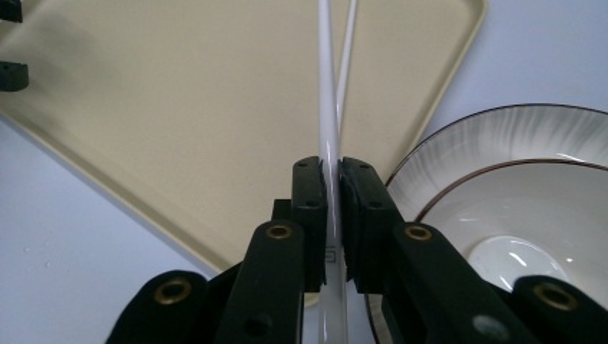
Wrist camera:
[request] What's the depth to the surface at (165,89)? No need to be exact. Tell me briefly.
[reply] Somewhere near 268 millimeters.
[request] What is the distance between the camera and the surface at (250,122)? No need to be exact. Tell me briefly.
[reply] Roughly 258 millimeters from the viewpoint.
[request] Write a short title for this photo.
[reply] Gripper Holding a White Stick
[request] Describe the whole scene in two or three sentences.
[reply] A black gripper holds a long, thin white stick, with another thin pale stick visible just behind it. Below is a beige tray on a pale surface. To the right are white round dishes with brown edges, the outer one with a grey-streaked rim.
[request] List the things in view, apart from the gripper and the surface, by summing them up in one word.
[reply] Tableware
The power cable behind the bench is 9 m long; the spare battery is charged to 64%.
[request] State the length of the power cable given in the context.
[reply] 9 m
[request] what depth is the tray at (178,108) at
No need to be exact. Answer in a sentence.
[reply] Its depth is about 264 millimeters.
